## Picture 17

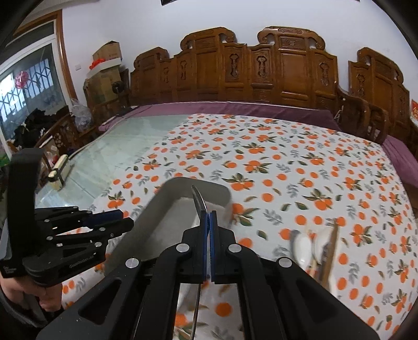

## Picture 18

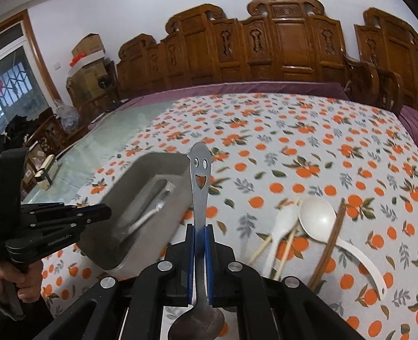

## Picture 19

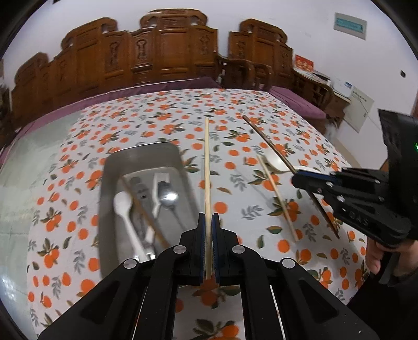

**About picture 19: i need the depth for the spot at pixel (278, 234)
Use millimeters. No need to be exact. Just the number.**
216

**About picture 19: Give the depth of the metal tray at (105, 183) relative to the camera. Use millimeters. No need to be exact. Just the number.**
196

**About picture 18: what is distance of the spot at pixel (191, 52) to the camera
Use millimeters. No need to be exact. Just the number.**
1235

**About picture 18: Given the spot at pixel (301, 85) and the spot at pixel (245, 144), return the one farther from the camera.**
spot at pixel (301, 85)

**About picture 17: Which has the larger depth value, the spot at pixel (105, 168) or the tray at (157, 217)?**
spot at pixel (105, 168)

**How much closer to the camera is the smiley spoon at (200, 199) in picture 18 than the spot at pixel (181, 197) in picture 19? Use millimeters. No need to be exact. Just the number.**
125

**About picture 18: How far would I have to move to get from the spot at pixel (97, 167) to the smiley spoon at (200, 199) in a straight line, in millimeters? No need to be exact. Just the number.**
490

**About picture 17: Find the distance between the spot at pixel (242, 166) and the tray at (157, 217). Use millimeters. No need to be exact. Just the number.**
217

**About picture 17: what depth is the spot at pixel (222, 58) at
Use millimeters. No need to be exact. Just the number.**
1046

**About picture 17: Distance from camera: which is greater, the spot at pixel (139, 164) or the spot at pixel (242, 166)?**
spot at pixel (139, 164)

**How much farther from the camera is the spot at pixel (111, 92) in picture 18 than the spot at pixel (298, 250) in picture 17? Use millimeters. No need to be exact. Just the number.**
1512

